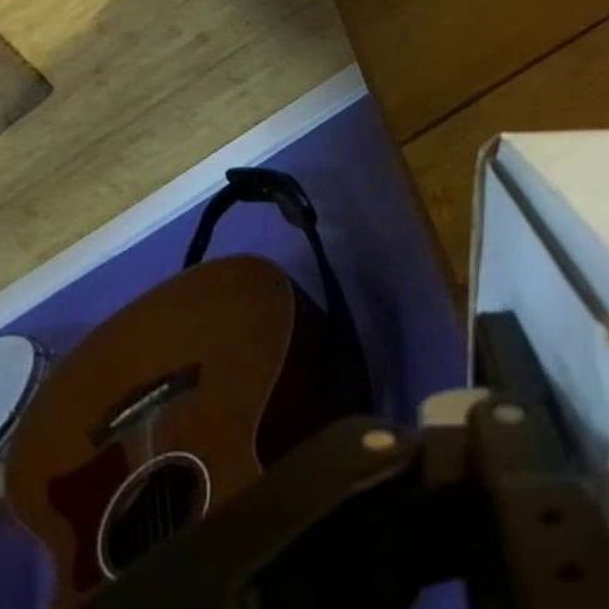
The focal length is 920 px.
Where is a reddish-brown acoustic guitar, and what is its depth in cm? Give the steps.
Position in the image: (189, 393)
Endpoints: (17, 515), (315, 304)
Size in pixels = √((315 - 17)² + (515 - 304)²) = 365 px
Physical size ≈ 34.3 cm
Depth = focal length × physical size / size in pixels = 920 × 34.3 / 365 = 86.5 cm
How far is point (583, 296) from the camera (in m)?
0.129
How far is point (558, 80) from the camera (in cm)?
47.7
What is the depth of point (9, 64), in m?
1.348
